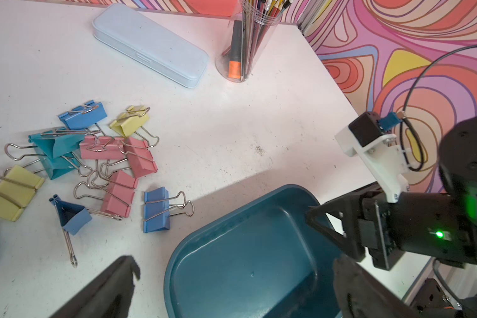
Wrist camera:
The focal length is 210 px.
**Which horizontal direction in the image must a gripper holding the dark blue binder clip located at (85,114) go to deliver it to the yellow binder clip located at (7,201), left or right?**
left

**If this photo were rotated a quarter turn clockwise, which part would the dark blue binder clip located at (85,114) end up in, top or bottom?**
top

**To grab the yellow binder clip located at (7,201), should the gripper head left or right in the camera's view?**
left

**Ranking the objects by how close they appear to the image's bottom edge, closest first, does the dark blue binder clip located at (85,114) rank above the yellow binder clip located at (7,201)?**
no

